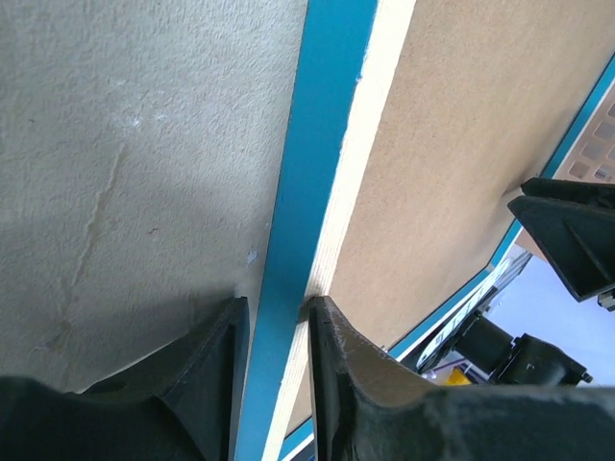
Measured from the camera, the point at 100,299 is 0.103 m away.
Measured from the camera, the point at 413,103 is 0.149 m away.
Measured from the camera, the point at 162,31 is 0.078 m away.
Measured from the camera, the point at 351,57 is 0.098 m away.
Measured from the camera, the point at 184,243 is 0.114 m away.
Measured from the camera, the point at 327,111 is 0.107 m away.
